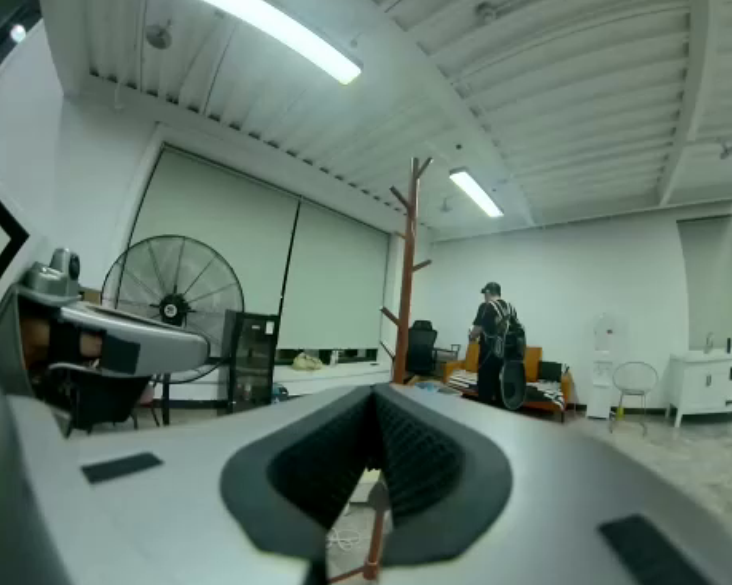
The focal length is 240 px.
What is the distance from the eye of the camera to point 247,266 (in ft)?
8.520

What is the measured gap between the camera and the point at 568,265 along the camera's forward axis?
2.828 meters

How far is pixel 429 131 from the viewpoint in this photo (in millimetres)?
1935

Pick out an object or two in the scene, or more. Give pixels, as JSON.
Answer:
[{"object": "person", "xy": [495, 337]}]

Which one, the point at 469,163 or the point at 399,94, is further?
the point at 469,163

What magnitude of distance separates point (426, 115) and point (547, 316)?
312.3cm

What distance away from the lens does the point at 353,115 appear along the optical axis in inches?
72.69

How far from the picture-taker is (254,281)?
2.655 metres

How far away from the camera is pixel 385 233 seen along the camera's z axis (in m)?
4.055

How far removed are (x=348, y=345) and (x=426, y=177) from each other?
2.575m

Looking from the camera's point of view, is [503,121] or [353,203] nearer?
[503,121]

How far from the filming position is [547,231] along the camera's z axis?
3084mm

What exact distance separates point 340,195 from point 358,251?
2.980 feet

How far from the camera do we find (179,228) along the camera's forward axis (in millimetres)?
2099

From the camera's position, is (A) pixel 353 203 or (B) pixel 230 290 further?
(A) pixel 353 203

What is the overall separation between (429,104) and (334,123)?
3.039 ft

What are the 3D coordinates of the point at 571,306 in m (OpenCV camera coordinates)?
(2.867, 0.273, 2.758)

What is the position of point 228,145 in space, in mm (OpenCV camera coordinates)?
(-1506, -1547, 2118)
